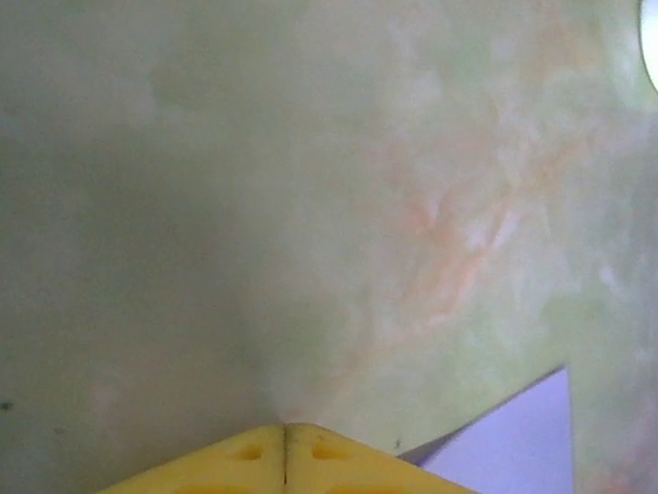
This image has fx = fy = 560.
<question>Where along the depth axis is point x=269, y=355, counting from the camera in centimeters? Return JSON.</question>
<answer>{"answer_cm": 9.2}</answer>
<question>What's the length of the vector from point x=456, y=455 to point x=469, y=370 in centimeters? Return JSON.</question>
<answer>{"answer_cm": 1.9}</answer>
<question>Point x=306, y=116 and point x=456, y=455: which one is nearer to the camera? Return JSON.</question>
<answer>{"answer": "point x=306, y=116"}</answer>
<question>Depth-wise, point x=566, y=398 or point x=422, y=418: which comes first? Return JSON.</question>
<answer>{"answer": "point x=422, y=418"}</answer>
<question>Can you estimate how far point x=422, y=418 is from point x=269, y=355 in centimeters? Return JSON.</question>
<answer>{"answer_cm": 4.2}</answer>
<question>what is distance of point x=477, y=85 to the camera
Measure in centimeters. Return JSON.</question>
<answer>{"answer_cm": 11.9}</answer>
